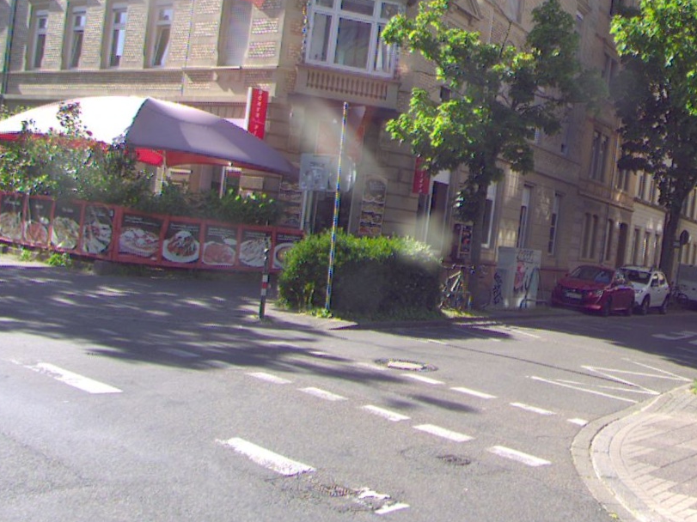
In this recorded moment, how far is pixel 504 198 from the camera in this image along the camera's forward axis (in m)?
28.9

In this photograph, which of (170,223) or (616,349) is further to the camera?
(170,223)

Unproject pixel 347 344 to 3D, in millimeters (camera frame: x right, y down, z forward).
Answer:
(22, 1097, 11865)

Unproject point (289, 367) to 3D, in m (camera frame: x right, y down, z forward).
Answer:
(-0.58, 1.07, 9.20)

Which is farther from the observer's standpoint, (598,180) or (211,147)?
(598,180)

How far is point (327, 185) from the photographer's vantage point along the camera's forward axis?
14.4 metres

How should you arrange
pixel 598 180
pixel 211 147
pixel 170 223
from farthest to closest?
pixel 598 180 > pixel 211 147 > pixel 170 223

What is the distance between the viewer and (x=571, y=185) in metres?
33.5

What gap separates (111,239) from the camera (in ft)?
55.5

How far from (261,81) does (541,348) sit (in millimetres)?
12316

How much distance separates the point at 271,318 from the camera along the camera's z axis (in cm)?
1357

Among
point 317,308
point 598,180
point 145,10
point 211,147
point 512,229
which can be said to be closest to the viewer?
point 317,308

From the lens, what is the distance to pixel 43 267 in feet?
58.8

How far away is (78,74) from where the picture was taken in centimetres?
3001

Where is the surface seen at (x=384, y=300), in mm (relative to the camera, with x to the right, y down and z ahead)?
(669, 673, 15139)

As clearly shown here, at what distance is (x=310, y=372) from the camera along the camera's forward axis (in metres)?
9.14

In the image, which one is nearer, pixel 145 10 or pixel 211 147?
pixel 211 147

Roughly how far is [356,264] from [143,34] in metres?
16.0

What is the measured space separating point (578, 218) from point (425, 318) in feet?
68.6

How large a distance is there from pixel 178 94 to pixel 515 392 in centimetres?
1917

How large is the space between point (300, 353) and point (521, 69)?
389 inches

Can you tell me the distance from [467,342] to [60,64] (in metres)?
22.1

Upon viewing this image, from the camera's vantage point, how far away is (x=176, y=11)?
26.5 m
